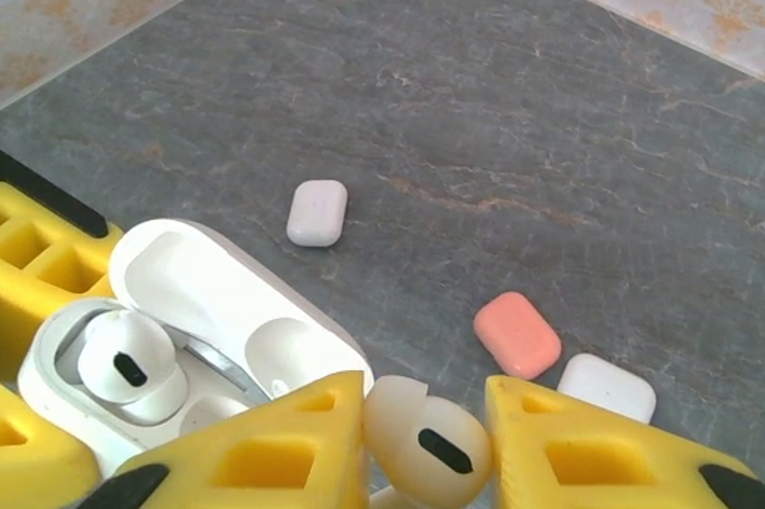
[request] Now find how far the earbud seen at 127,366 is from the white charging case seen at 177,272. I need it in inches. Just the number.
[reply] 0.8
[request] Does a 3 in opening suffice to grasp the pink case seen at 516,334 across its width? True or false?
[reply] True
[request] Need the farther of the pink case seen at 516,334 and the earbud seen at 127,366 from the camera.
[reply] pink case
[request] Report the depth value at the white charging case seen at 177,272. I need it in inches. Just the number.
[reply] 4.5
